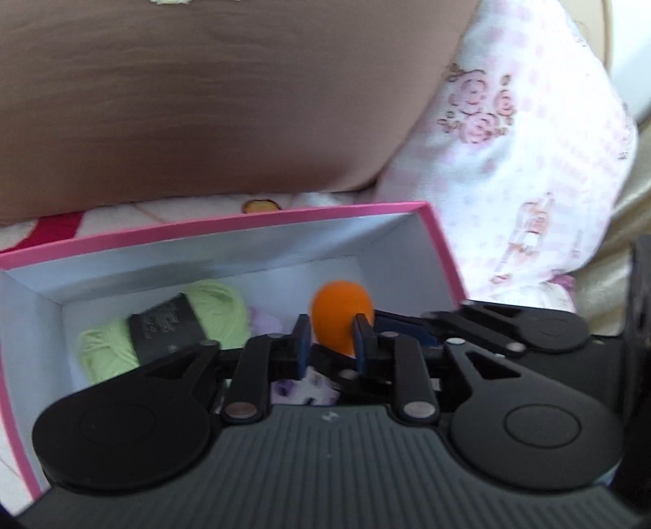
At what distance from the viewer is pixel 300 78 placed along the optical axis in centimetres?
16.0

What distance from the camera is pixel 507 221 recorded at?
28.1 cm

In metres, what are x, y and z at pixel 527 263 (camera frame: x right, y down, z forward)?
(0.279, 0.017, 0.361)

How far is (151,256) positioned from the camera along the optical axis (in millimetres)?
139

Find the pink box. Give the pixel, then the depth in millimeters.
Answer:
(228, 226), 144 millimeters

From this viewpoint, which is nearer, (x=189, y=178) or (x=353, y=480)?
(x=353, y=480)

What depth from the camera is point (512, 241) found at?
29.9 centimetres

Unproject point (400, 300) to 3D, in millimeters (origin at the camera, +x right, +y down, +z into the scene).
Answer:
(61, 42, 249)

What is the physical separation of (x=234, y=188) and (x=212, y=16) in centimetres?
12.7

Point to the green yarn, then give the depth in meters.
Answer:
[162,324], 0.144 meters

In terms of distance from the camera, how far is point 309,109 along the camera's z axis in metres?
0.181

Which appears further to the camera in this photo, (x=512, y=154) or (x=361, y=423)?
(x=512, y=154)

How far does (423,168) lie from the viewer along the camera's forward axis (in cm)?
25.5

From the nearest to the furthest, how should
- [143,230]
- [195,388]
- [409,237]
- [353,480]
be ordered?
[353,480] < [195,388] < [143,230] < [409,237]

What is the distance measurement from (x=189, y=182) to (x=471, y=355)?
0.194m

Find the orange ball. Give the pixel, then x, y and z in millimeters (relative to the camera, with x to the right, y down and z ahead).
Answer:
(341,315), at (6, 33, 154)

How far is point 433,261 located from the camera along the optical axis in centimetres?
21.3

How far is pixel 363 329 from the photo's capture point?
0.126m

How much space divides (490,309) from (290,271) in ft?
0.527

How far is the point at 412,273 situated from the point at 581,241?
0.458 m
